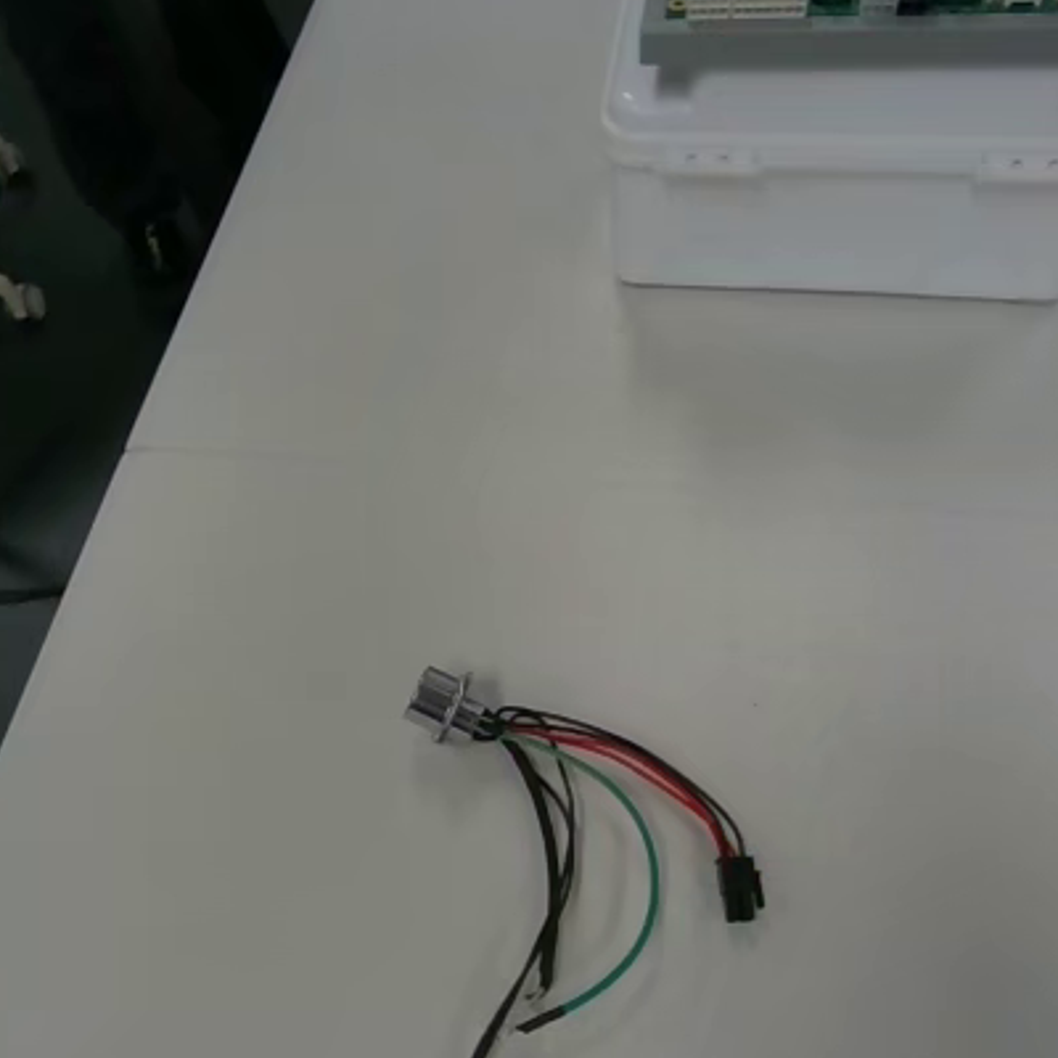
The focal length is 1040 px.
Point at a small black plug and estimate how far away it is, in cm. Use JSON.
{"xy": [739, 887], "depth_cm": 41.8}
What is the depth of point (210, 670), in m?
0.51
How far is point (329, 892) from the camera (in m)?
0.45
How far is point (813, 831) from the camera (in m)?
0.43
